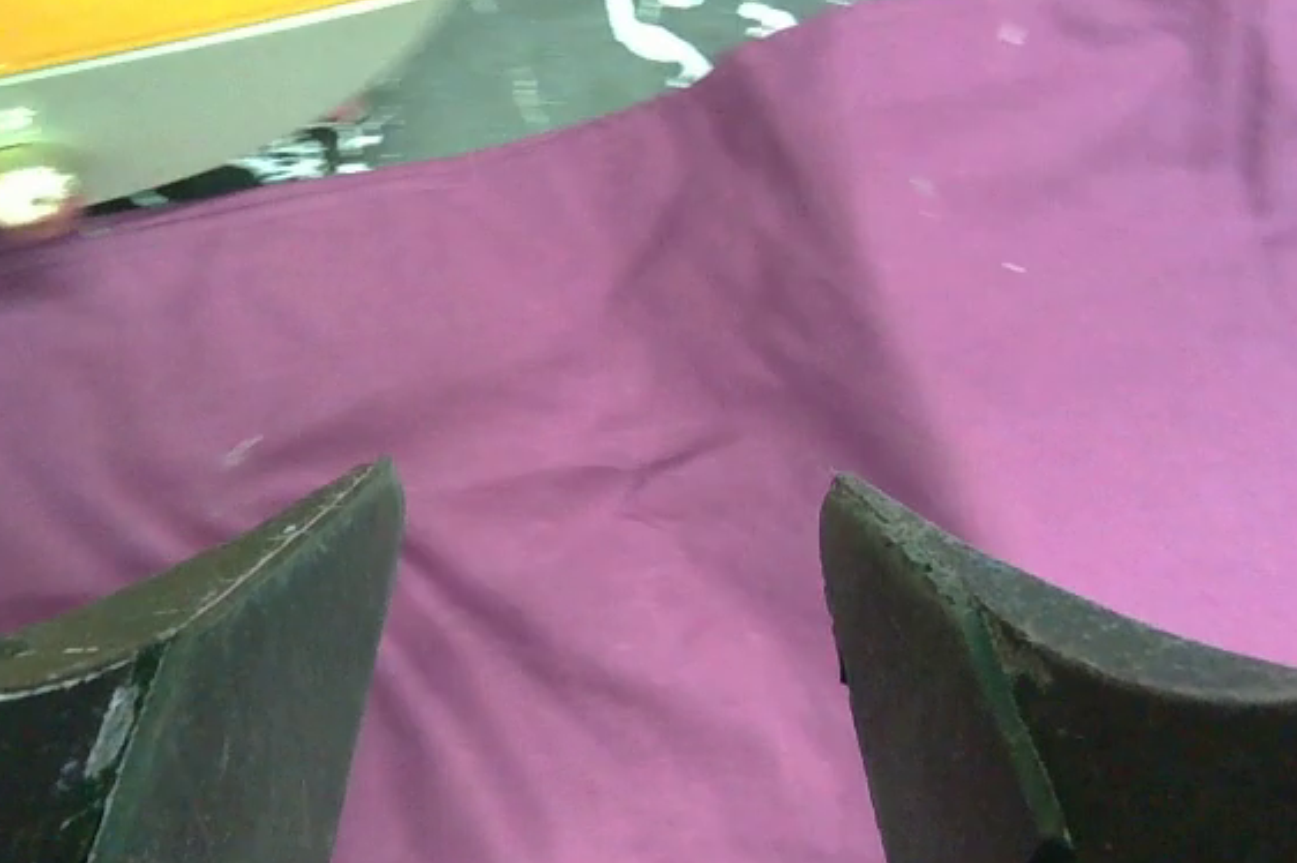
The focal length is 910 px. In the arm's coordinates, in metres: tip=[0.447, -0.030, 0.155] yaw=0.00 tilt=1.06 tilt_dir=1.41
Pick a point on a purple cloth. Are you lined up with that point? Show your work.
Purple cloth: at (1009, 252)
Spot straight below the gripper: (491, 510)
Gap right in the image ≈ 0.151 m
Gap up in the image ≈ 0.079 m
Image right, in the arm's axes = (cos(yaw), sin(yaw)) = (cos(0.00), sin(0.00)) = (1.000, 0.000)
Image up, in the arm's axes = (-sin(yaw), cos(yaw)) = (0.000, 1.000)
Move = gap right × image right + gap up × image up = 0.151 × (1.000, 0.000) + 0.079 × (0.000, 1.000) = (0.151, 0.079) m
Target = tip + move = (0.447, -0.030) + (0.151, 0.079) = (0.598, 0.049) m
Length of the move = √(0.151² + 0.079²) = 0.170 m
Lined up (within 0.02 m)? 0.170 ≥ 0.02, so no
